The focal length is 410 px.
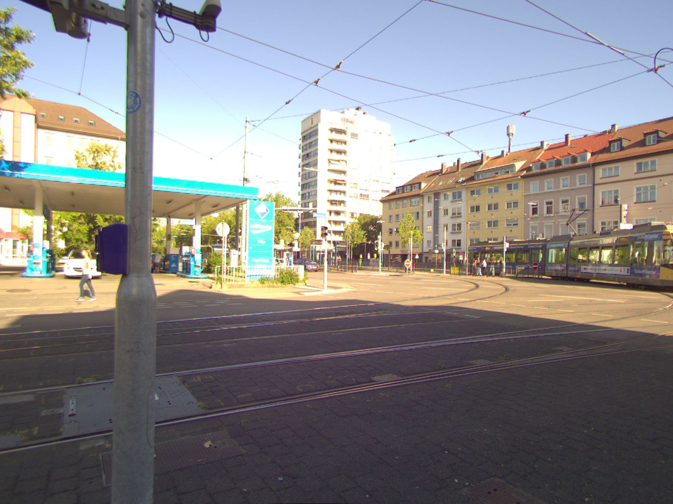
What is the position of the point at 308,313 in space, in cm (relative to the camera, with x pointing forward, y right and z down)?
(965, -66, 138)

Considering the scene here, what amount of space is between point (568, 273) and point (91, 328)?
108ft

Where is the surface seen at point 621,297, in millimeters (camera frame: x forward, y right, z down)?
(15561, 10307, 1606)

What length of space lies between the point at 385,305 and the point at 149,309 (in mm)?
6265

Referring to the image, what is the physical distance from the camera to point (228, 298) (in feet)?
45.6

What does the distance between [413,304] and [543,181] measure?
192 ft

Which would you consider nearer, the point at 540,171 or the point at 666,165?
the point at 666,165

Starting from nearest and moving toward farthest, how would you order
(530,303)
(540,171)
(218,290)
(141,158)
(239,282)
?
1. (141,158)
2. (530,303)
3. (218,290)
4. (239,282)
5. (540,171)

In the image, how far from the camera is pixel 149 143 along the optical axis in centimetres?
167

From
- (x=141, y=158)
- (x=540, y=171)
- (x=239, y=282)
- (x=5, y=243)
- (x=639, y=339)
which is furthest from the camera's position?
(x=540, y=171)

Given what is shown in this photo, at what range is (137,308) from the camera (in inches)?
415

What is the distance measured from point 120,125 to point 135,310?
940 centimetres

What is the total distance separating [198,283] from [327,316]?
11034 mm

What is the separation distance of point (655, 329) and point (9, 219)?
5839cm

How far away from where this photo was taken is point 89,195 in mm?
24817

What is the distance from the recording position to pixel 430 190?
265ft

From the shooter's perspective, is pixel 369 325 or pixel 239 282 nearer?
pixel 369 325

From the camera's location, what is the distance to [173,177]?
21.4m

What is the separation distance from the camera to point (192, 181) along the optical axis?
22024 mm

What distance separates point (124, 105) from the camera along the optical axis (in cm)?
151

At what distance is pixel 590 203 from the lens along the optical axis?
186 feet

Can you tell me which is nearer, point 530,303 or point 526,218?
point 530,303

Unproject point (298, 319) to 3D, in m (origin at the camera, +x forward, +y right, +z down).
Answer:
(8.67, -0.82, 1.37)
